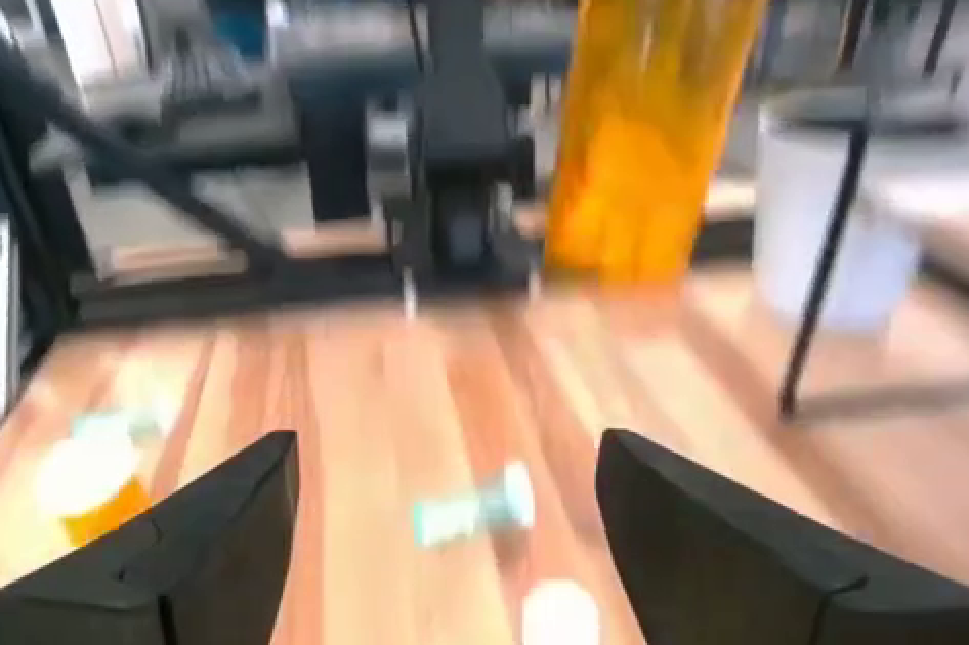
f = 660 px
Sideways move to line up with the white cap at 87,467, please. Give it in centimeters. Return JSON. Count right as positive.
=> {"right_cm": -15.9}
The white cap at 87,467 — depth (centimeters)? Return JSON.
=> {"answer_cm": 32.2}
From the hand camera, give the white cap at 87,467's vertical offset from the gripper centerline. Give it in centimeters. Return JSON. Positive means down.
=> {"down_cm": 11.4}
